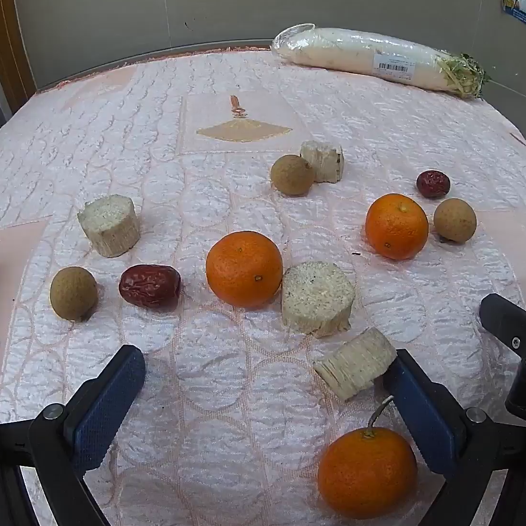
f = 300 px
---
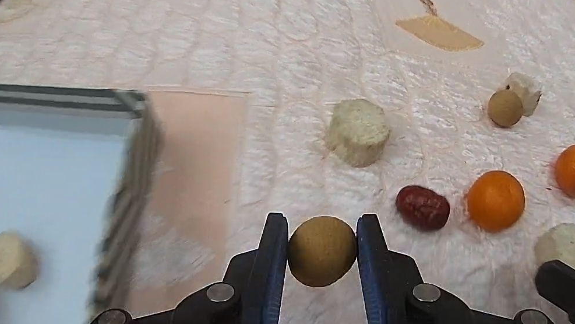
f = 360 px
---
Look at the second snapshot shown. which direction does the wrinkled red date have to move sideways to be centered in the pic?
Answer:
Left.
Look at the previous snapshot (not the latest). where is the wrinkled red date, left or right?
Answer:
Left.
